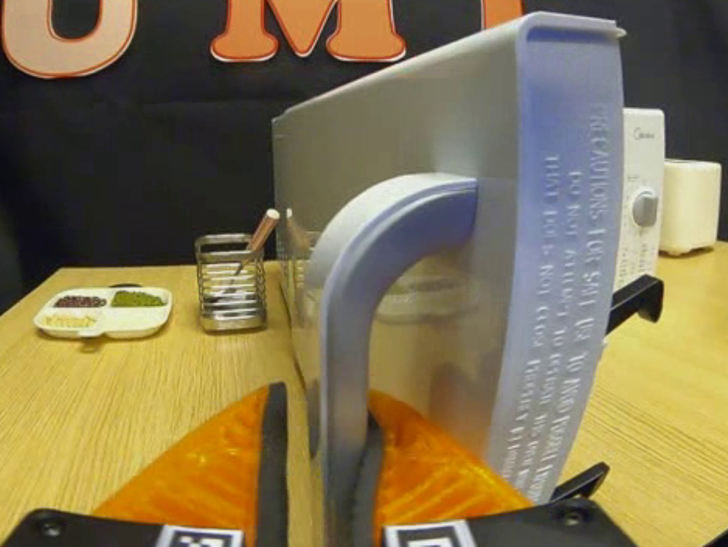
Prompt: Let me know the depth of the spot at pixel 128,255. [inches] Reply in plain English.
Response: In camera coordinates, the spot at pixel 128,255 has a depth of 33.9 in.

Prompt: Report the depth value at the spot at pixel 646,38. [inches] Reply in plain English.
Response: The spot at pixel 646,38 is at a depth of 34.2 in.

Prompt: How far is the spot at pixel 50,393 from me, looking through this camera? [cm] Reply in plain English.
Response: Looking through the camera, the spot at pixel 50,393 is about 36.1 cm away.

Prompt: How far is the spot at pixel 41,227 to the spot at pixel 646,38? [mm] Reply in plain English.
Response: The distance from the spot at pixel 41,227 to the spot at pixel 646,38 is 1370 mm.

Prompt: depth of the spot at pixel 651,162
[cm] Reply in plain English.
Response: The spot at pixel 651,162 is at a depth of 48.1 cm.

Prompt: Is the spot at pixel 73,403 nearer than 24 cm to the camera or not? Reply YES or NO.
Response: NO.

